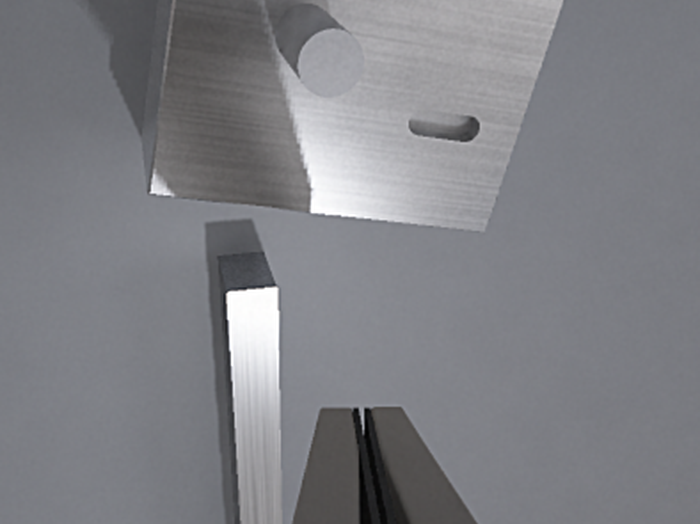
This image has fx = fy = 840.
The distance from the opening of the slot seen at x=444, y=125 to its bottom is 4 millimetres.
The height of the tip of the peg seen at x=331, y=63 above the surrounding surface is 21 millimetres.
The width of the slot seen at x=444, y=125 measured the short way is 5 millimetres.
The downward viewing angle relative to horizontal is 59 degrees.
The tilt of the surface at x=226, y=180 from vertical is 90 degrees.
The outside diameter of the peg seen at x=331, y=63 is 11 millimetres.
